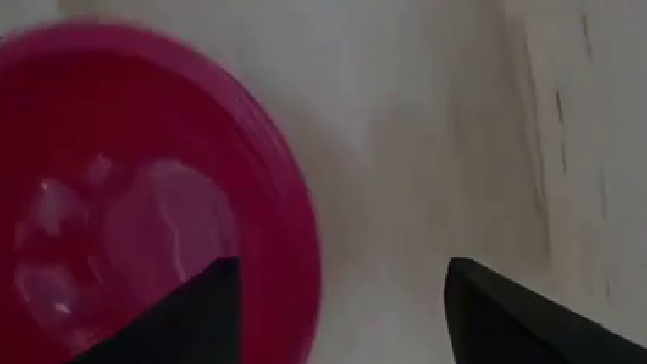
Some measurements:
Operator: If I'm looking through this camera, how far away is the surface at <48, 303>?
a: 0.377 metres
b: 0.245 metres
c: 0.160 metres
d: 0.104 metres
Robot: c
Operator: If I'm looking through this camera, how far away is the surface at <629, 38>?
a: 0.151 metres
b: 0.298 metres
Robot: a
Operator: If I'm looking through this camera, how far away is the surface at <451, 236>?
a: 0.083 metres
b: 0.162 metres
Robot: b
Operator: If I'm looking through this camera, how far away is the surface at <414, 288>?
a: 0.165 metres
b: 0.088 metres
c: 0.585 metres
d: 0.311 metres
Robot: a
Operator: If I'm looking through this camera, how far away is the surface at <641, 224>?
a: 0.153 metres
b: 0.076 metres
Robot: a
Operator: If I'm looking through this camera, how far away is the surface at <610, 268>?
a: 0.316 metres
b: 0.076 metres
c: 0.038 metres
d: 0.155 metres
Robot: d
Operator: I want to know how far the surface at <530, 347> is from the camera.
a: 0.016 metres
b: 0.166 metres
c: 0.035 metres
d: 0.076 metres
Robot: d
